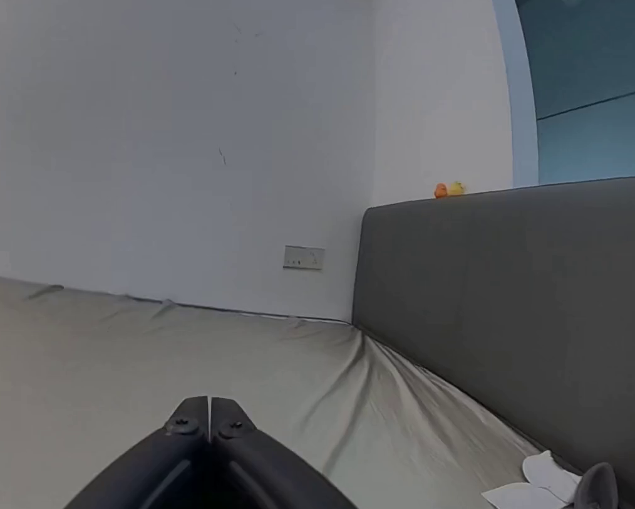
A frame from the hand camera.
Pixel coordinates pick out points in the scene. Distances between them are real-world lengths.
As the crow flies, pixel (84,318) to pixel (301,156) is 42.8 inches.
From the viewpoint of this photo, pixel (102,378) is 23.8 inches away.
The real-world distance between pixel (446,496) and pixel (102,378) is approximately 26.3 inches.
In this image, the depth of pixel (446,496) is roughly 17.3 inches.
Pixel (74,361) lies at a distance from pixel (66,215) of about 34.7 inches.
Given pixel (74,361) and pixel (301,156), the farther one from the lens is pixel (301,156).
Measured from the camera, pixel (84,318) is 37.0 inches away.
